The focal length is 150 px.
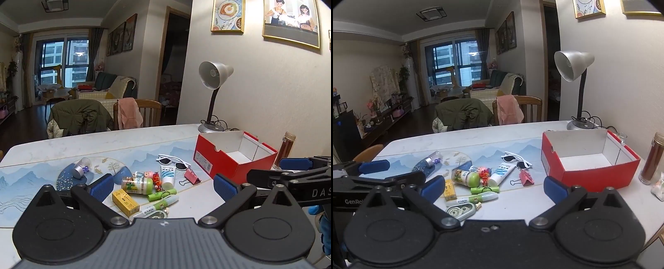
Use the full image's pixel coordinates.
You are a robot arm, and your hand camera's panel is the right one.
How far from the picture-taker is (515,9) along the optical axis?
1.835m

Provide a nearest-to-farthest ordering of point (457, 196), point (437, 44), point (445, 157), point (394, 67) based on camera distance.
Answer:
point (457, 196), point (445, 157), point (394, 67), point (437, 44)

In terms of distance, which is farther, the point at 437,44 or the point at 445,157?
the point at 437,44

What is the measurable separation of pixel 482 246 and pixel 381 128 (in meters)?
3.619

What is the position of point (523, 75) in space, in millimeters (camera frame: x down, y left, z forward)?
(-1030, -430, 2246)

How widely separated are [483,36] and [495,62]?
0.985m

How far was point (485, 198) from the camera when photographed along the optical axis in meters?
0.399

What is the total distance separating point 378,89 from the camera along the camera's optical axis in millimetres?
2708

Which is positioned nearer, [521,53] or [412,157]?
[412,157]

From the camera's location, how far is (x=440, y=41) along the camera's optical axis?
4081 mm

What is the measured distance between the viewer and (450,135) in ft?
2.651

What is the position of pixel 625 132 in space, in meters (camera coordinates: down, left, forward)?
(-0.051, -0.716, 0.627)

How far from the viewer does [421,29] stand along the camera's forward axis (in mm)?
3399

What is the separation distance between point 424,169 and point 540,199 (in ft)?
1.421

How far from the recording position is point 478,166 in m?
0.548

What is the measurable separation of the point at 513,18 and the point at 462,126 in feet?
7.118

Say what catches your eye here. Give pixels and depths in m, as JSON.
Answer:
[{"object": "box", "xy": [591, 172], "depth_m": 0.318}]

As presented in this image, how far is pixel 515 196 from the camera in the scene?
1.354 feet
